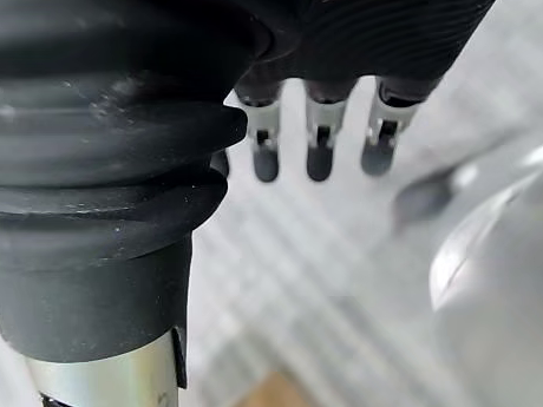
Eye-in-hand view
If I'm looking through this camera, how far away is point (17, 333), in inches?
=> 2.6 in
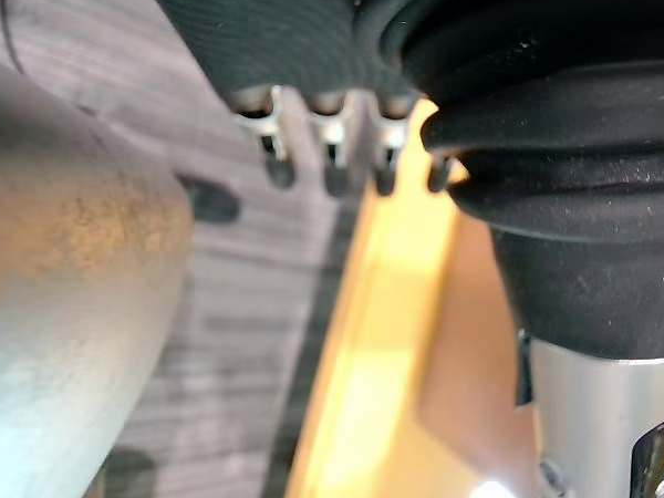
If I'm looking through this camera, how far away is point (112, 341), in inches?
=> 3.3 in
